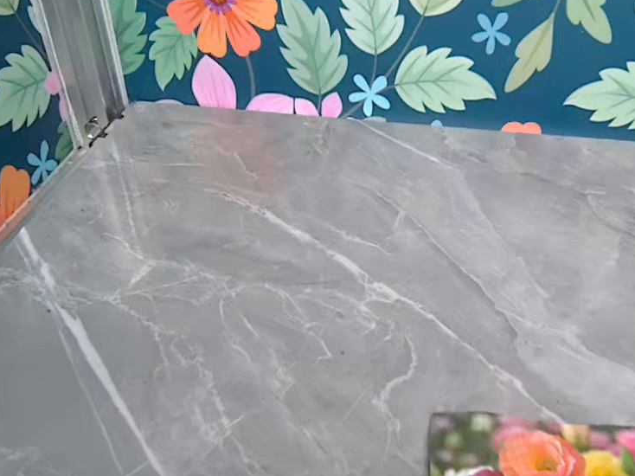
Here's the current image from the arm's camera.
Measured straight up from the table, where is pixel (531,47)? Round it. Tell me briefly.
Its height is 0.06 m.
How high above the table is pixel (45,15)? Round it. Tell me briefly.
It's 0.07 m up.
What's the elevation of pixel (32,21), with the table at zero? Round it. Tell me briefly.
It's 0.07 m up.
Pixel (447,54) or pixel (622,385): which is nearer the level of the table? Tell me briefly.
Pixel (622,385) is lower.
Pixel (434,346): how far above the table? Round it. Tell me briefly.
It's 0.00 m up.
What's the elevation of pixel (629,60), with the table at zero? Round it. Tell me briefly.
It's 0.05 m up.
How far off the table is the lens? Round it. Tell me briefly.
The camera is at 0.20 m.
